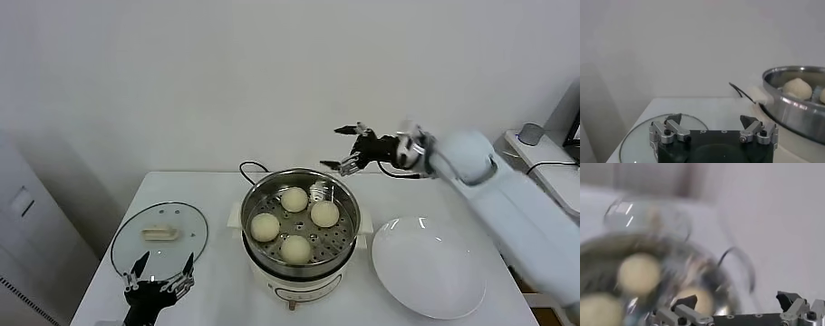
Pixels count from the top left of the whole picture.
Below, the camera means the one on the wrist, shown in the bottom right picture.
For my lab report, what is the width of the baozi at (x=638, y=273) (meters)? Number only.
0.076
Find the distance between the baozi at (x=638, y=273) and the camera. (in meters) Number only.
0.364
